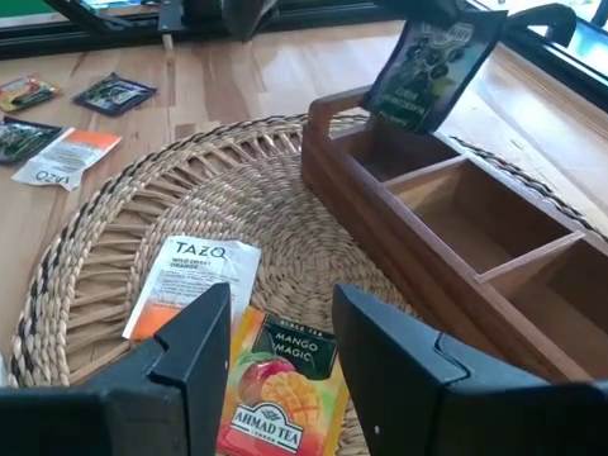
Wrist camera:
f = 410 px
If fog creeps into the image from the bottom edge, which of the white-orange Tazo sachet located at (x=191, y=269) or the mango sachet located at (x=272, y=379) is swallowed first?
the mango sachet
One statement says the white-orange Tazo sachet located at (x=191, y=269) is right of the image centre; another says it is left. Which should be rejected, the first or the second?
the first
